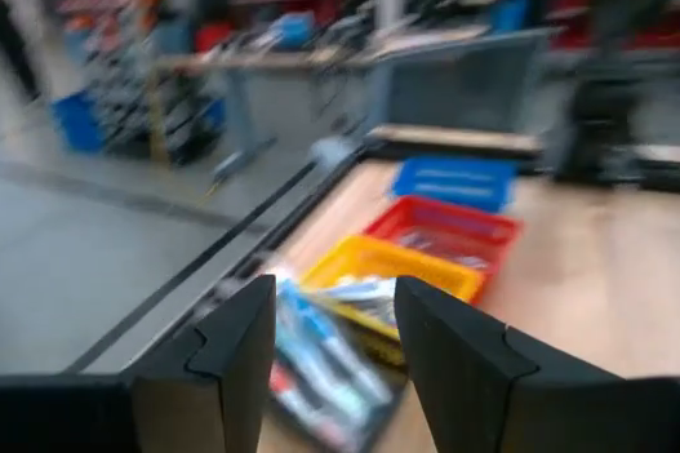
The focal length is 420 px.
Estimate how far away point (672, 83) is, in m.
3.171
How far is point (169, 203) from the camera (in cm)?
262.5
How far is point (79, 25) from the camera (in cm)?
299.8
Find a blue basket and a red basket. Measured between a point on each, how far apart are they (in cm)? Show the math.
Blue basket: pixel (470, 182), depth ≈ 61.8 cm
Red basket: pixel (467, 235), depth ≈ 51.6 cm
Difference in the image plane ≈ 8.8 cm
Depth difference = 61.8 − 51.6 = 10.2 cm
Straight-line distance = √(difference in the image plane² + depth difference²) = √(8.8² + 10.2²) = 13.5 cm
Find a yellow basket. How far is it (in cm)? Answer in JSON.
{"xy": [364, 257], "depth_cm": 48.8}
